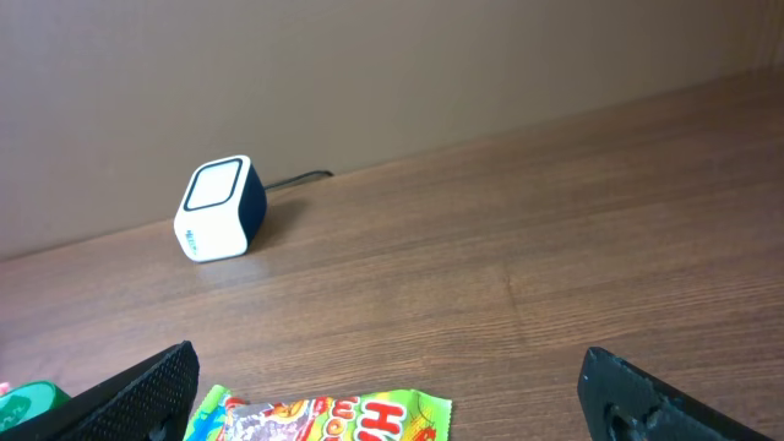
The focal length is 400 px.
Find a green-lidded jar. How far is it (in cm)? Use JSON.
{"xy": [37, 397], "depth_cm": 24.0}
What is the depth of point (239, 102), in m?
0.565
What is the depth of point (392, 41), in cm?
52.3
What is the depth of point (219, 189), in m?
0.498
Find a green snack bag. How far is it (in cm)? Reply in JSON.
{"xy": [401, 415], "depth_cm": 23.6}
